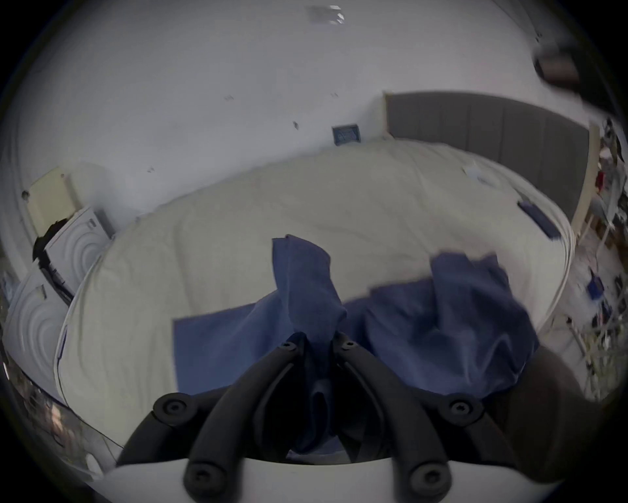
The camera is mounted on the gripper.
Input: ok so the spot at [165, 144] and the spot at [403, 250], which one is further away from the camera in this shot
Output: The spot at [165, 144]
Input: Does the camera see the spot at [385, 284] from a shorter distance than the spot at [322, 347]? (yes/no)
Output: No
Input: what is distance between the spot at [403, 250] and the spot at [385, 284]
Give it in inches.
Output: Approximately 3.1in
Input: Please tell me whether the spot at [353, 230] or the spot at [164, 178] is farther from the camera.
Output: The spot at [164, 178]
